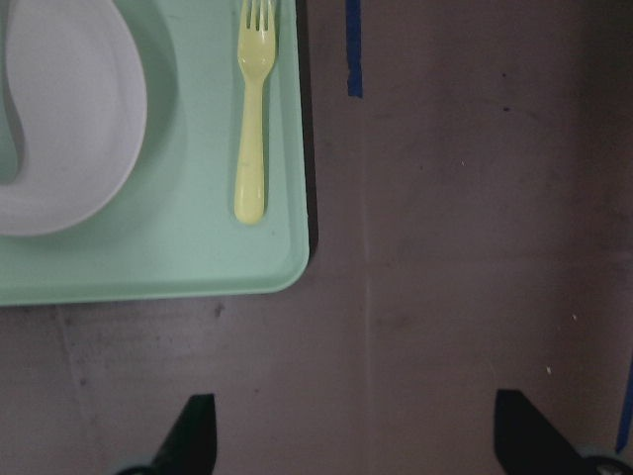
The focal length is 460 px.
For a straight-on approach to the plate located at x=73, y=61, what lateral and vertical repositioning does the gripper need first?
18.0 cm to the left, then 16.2 cm up

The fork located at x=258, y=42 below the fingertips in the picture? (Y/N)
N

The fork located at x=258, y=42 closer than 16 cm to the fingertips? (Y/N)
N

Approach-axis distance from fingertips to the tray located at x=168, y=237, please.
19.3 cm

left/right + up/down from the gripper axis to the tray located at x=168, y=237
12.8 cm to the left, then 3.9 cm up

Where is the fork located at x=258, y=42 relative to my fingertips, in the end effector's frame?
5.3 cm to the left, then 17.3 cm up, then 16.4 cm forward

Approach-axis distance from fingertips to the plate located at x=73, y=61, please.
16.6 cm

